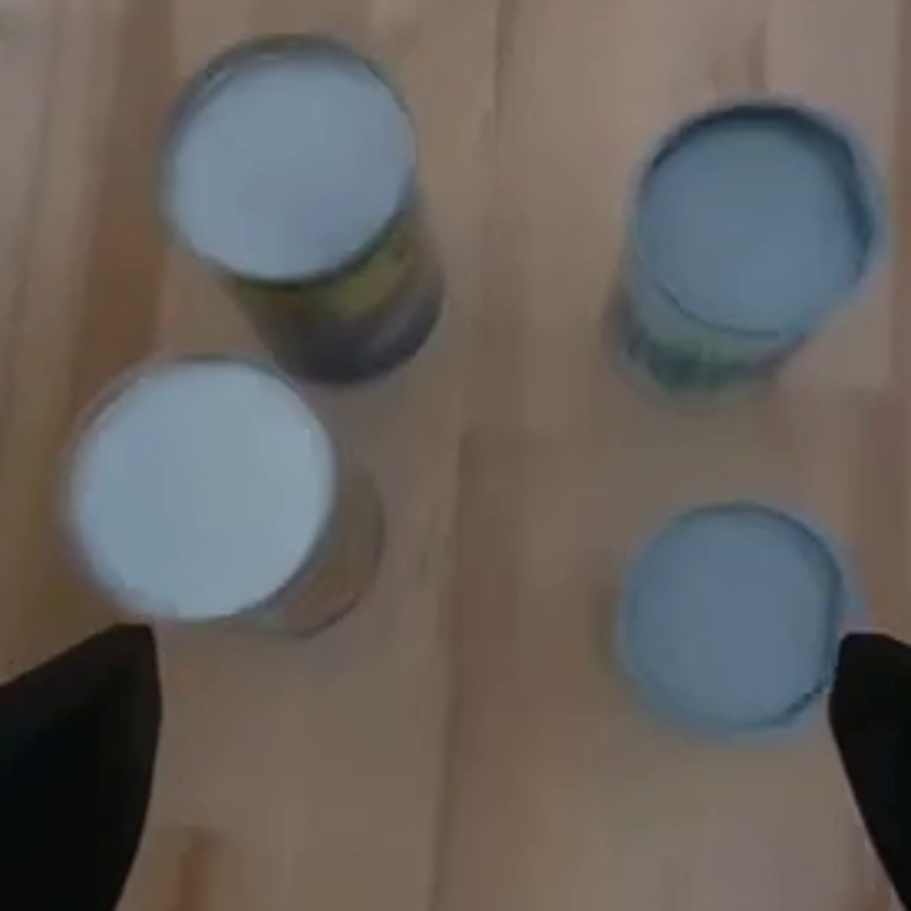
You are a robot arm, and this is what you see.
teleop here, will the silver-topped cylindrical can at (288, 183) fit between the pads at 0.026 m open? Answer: no
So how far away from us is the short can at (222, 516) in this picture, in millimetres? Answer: The short can at (222, 516) sits about 260 mm away.
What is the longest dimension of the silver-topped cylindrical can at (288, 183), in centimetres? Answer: It's 10.6 cm long.
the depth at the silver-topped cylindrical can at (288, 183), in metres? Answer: Around 0.273 m.
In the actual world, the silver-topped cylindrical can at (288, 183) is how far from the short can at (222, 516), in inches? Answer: They're about 3.4 in apart.
